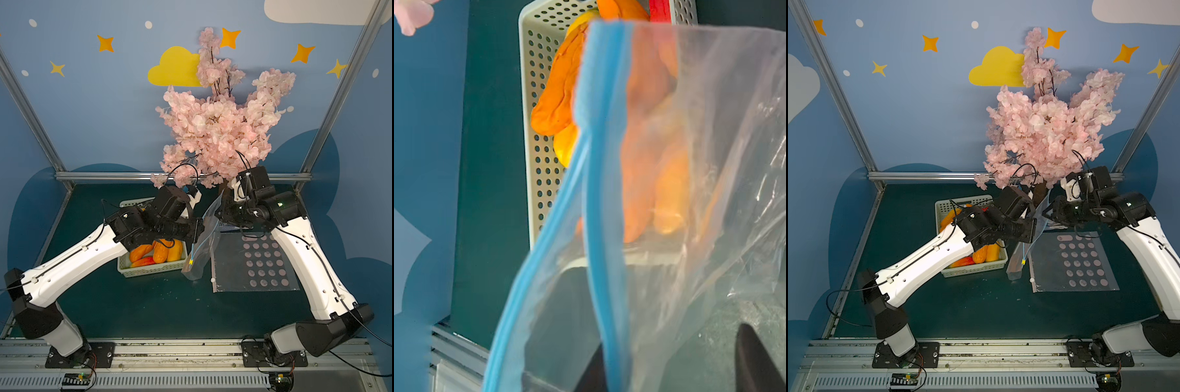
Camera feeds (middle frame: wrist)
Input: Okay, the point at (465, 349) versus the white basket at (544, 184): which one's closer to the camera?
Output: the white basket at (544, 184)
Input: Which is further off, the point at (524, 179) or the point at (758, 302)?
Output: the point at (524, 179)
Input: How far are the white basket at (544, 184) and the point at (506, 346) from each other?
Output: ~39.1cm
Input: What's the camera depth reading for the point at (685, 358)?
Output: ~44.0cm
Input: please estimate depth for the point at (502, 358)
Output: ~12.7cm
